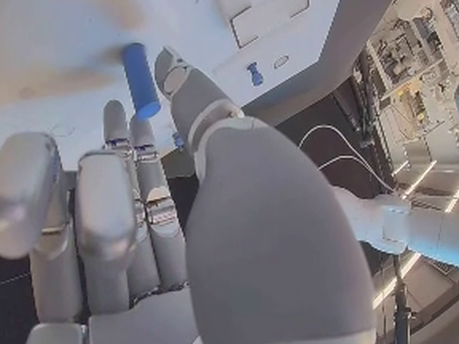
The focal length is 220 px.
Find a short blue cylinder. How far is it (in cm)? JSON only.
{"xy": [134, 58], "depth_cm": 13.3}
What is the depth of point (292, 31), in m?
0.214
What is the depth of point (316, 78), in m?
0.442
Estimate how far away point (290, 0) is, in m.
0.139
